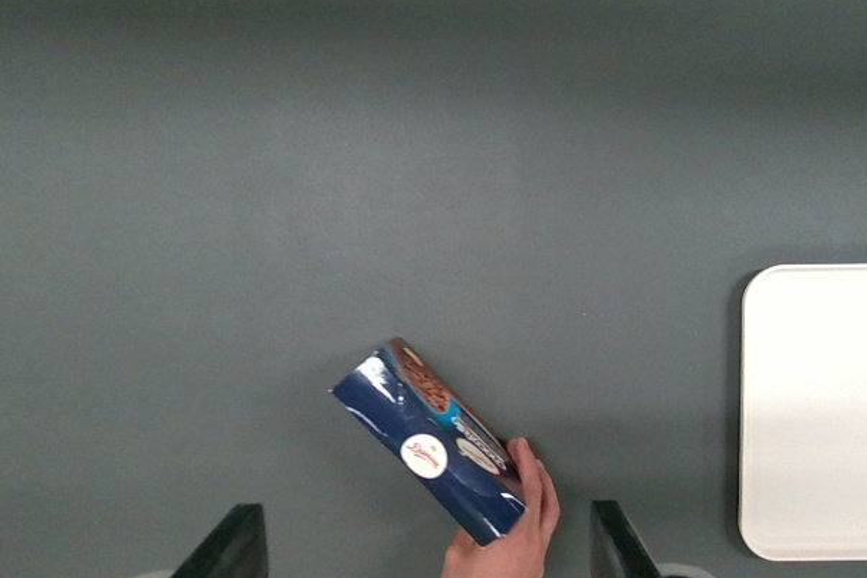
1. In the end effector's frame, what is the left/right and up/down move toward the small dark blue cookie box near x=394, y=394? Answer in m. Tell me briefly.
The gripper should go 0.039 meters left and 0.044 meters down.
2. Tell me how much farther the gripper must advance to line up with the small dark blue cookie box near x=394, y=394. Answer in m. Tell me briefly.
About 0.256 meters, forward only.
